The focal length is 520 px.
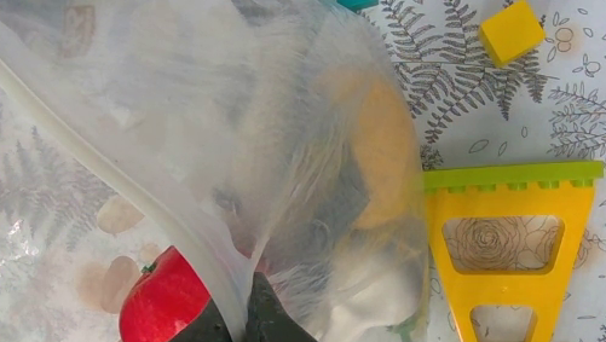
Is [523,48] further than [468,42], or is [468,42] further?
[468,42]

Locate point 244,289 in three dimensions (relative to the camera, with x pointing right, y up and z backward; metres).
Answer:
(-0.014, -0.028, -0.120)

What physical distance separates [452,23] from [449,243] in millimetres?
134

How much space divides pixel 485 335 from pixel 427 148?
0.402 ft

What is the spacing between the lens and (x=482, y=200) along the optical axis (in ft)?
1.053

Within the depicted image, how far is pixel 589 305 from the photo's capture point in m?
0.321

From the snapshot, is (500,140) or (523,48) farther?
(500,140)

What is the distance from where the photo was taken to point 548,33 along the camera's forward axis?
1.065 feet

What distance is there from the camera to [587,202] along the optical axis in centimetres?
31.2

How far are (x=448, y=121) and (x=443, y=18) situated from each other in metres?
0.062

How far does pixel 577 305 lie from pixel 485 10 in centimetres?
18.4

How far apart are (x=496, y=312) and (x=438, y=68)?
0.155 meters

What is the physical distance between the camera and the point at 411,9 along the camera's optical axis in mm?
342

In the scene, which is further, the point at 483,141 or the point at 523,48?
the point at 483,141

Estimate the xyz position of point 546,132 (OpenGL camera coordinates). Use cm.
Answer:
(14.2, 2.2, -32.6)

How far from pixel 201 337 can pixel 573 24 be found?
308 mm

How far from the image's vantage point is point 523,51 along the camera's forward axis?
11.99 inches

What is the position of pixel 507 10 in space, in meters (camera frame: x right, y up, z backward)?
(0.110, 0.087, -0.306)

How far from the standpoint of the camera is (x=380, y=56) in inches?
13.18

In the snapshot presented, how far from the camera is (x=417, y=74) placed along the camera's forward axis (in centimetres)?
34.1

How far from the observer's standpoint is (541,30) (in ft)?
0.993
